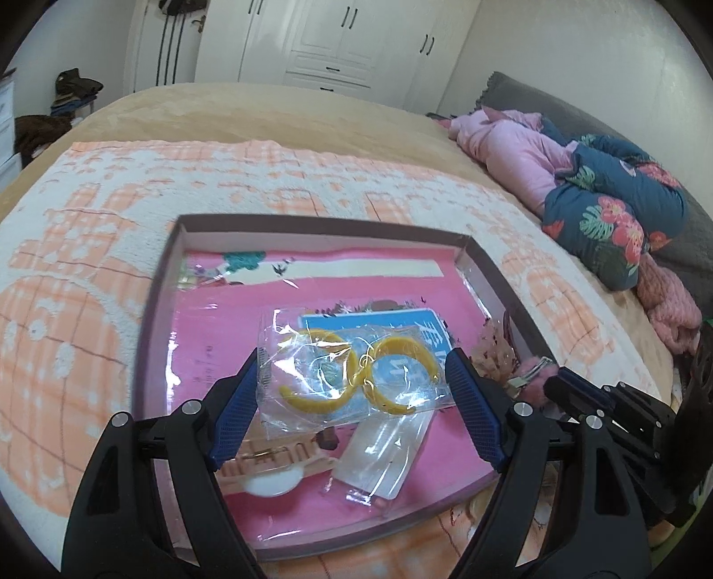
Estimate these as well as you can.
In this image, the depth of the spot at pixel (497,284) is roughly 0.264 meters.
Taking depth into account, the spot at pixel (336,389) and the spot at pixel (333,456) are 0.064 meters apart.
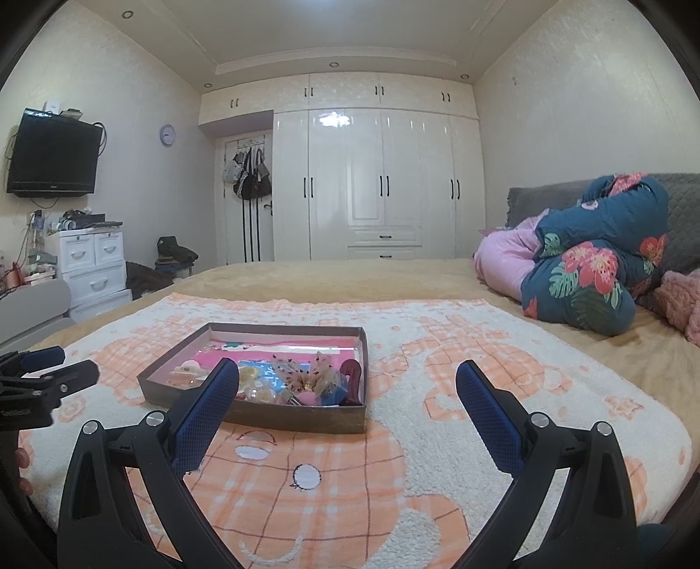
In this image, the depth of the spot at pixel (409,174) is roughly 2.623 meters.
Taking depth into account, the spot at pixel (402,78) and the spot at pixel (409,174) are 1.245 meters apart.
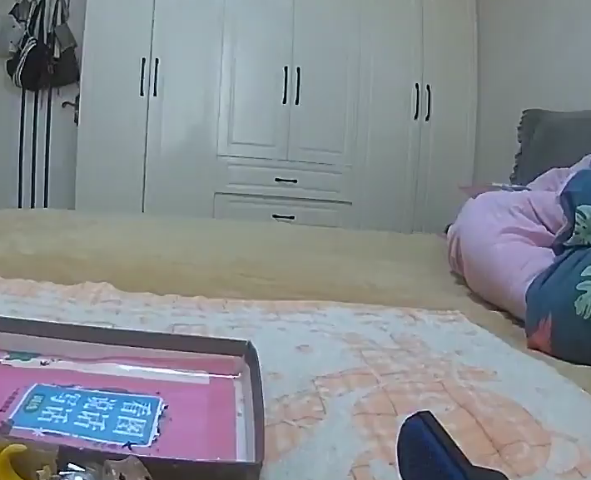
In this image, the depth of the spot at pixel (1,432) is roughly 0.330 meters.
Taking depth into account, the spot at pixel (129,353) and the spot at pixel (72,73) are 3.062 meters apart.
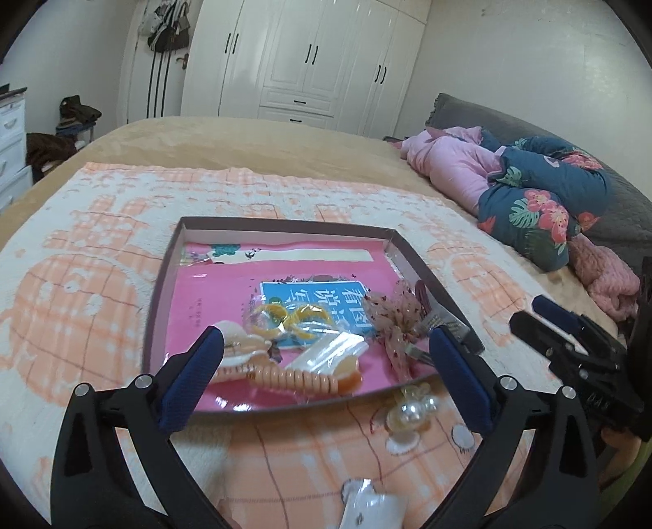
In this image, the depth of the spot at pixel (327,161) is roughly 0.775 meters.
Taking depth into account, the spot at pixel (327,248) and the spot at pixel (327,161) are 0.531 meters apart.
